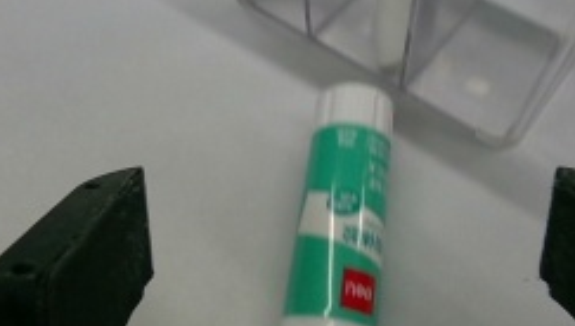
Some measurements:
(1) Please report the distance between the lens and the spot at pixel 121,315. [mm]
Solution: 86 millimeters
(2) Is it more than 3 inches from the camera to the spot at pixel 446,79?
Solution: yes
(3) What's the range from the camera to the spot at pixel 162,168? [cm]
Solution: 17.8 centimeters
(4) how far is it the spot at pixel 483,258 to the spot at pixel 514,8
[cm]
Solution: 10.4 centimeters
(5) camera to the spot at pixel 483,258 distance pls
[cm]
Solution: 15.3 centimeters
